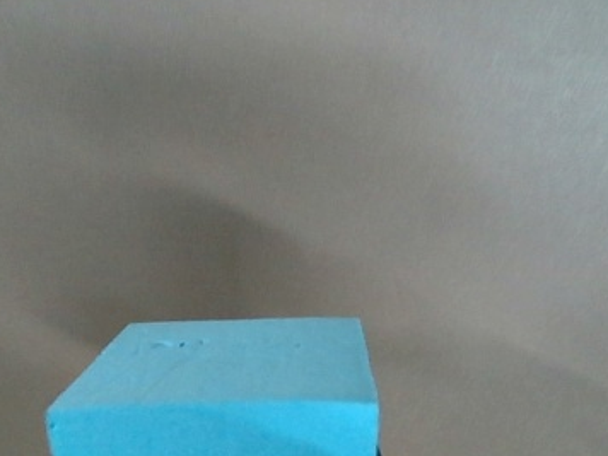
distance camera to the spot at 24,122:
26.4 centimeters
the spot at 245,171 z distance from camera:
25.4 centimeters
nearest to cam (the spot at 16,236|the spot at 562,192):
the spot at 562,192
the spot at 518,46 depth (from camera):
23.0 centimeters
